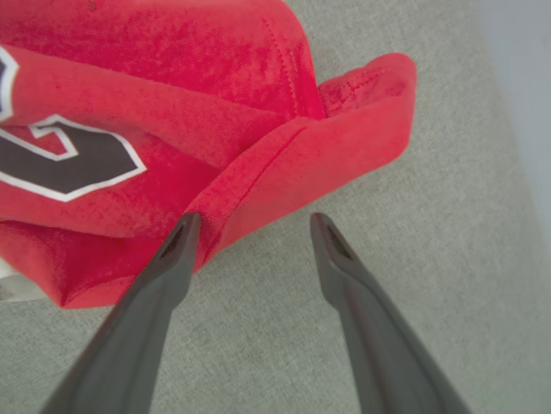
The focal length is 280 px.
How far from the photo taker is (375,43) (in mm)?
167

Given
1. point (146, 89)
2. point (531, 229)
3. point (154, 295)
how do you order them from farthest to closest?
point (531, 229)
point (146, 89)
point (154, 295)

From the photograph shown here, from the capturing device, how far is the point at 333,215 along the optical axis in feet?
0.552

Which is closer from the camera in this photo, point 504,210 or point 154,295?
point 154,295

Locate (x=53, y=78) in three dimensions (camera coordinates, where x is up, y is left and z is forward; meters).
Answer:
(0.042, 0.072, 0.083)

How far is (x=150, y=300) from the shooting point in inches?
2.73

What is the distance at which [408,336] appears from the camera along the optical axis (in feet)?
0.214

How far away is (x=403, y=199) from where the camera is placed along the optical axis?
0.599 ft

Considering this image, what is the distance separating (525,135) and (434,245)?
12.3 cm

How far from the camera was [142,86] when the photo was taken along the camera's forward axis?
0.099 meters

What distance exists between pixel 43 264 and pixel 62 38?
94mm

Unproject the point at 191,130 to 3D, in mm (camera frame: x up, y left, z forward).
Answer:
(31, 34, 109)

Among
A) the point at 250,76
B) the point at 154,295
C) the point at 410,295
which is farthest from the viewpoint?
the point at 410,295

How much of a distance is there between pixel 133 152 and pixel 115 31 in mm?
54

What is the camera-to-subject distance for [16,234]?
97 millimetres

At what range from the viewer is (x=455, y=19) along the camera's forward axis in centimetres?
19.0

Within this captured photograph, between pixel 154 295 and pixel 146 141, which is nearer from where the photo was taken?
pixel 154 295

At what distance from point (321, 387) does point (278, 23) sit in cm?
20.7

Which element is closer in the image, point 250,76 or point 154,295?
point 154,295

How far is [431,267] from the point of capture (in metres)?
0.195

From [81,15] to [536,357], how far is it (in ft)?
1.318

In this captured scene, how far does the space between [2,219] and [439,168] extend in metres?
0.230

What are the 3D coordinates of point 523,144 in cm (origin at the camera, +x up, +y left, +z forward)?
(4.8, -19.1, 22.4)
